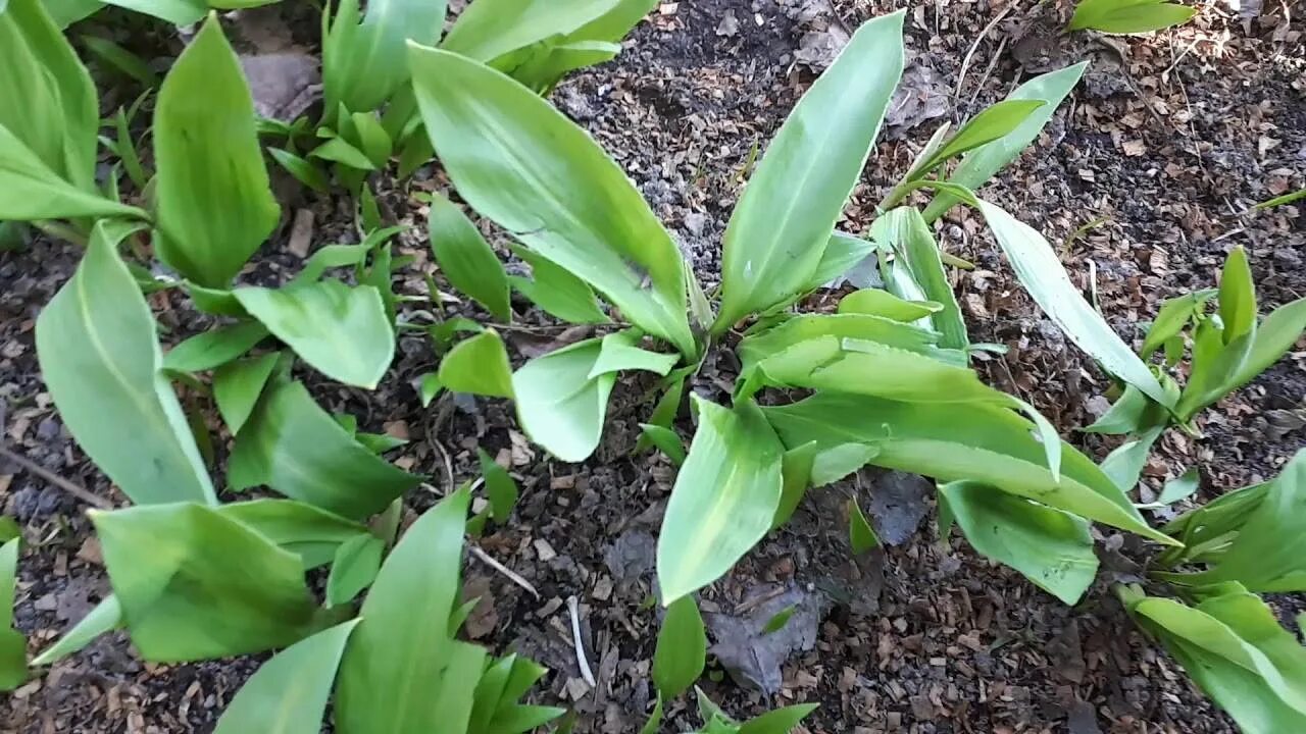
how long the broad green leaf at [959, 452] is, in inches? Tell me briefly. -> Best guess, 7.0 in.
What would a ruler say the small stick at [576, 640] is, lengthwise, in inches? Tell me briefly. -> Around 1.7 in long.
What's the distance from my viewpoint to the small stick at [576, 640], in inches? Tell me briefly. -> I'd say 20.8 in.
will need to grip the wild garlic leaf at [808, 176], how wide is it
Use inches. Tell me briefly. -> Just about 1.6 in.
